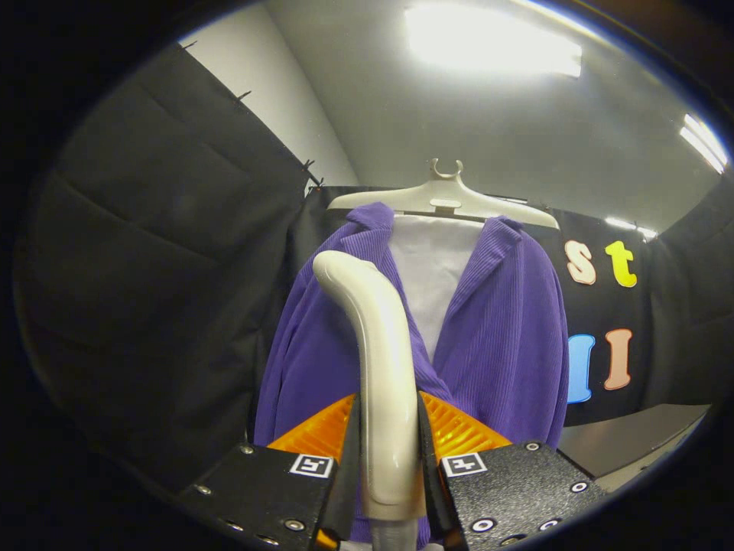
- Camera-to-pale ceiling @ (381, 115) range? A rough figure will do.
- 1813 millimetres, roughly.
- I need to know: is point (235, 250) over 1000 millimetres from the camera?
- no
- Could you estimate how far the garment steamer @ (381, 367) is from the camera? A rough figure will do.
- Its depth is about 122 millimetres.
- If I'm looking through this camera, how far away is point (557, 213)? A rough figure will do.
- Depth: 916 millimetres.
- Nearer to camera: the purple ribbed jacket @ (503, 337), or point (199, 250)?
- That would be the purple ribbed jacket @ (503, 337).
- From where the camera is, is point (419, 181) the more distant one compared to point (391, 311)?
- yes
